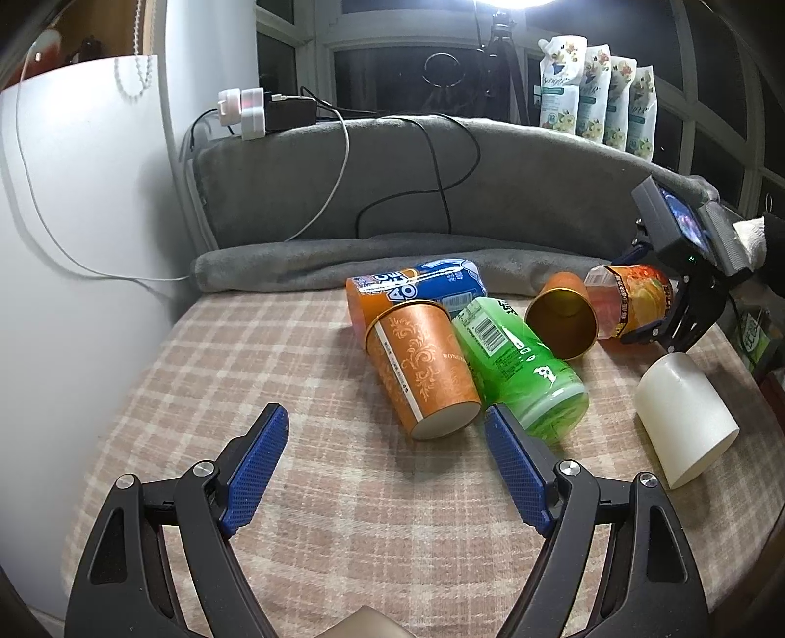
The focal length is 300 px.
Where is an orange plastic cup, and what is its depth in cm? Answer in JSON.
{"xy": [412, 348], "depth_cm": 19.9}
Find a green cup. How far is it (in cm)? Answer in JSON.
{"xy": [513, 368], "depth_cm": 18.4}
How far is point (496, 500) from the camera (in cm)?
16.4
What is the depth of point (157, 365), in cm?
26.7
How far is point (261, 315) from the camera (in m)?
0.328
